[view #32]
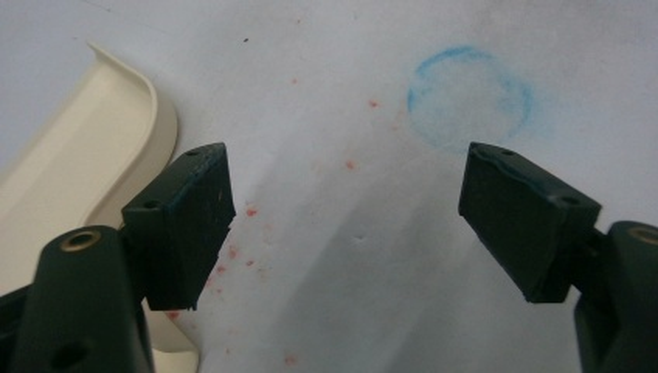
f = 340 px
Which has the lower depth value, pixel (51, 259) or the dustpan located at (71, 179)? pixel (51, 259)
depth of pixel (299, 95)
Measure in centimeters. around 15.5 cm
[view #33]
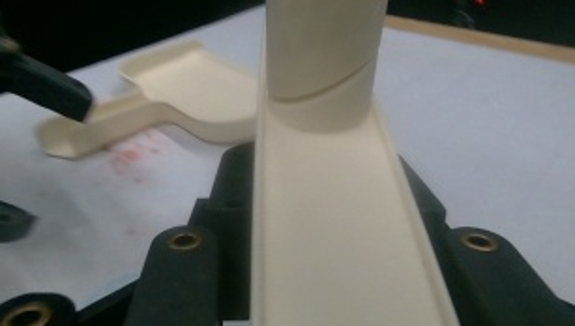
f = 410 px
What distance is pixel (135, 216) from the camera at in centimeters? around 22.2 cm
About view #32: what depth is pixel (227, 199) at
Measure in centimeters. around 10.7 cm
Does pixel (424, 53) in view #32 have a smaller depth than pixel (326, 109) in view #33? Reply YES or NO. NO
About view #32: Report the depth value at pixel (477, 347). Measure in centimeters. around 10.3 cm
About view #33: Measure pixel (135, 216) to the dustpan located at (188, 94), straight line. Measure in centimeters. around 14.8 cm
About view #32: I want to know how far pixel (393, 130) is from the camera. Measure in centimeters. around 13.6 cm
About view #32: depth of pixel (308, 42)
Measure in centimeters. around 16.5 cm
